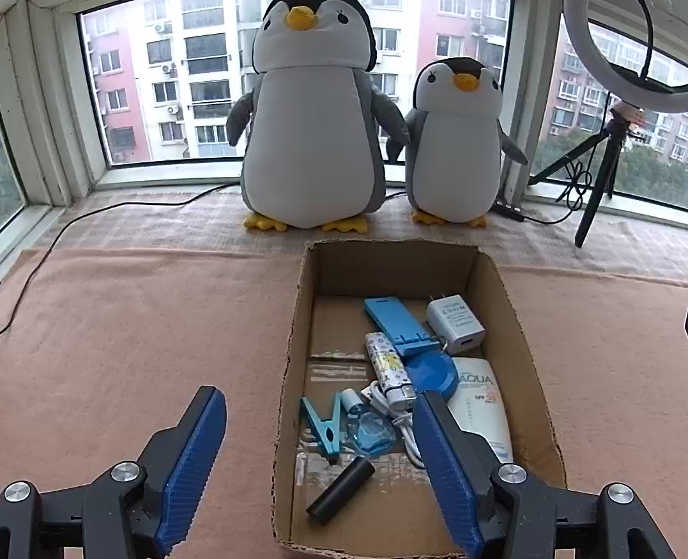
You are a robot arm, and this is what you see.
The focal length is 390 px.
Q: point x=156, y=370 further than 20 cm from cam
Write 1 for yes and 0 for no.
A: 1
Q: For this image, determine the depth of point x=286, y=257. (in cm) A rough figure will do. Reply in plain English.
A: From the viewpoint of this photo, point x=286, y=257 is 43 cm away.
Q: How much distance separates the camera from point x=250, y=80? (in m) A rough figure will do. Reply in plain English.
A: Measured from the camera, point x=250, y=80 is 0.51 m away.
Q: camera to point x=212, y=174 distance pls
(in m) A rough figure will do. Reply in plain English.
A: The estimated depth of point x=212, y=174 from the camera is 0.56 m.
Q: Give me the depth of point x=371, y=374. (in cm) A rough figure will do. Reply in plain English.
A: The camera sees point x=371, y=374 at a depth of 32 cm.
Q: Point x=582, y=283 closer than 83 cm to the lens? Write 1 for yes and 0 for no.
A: 1
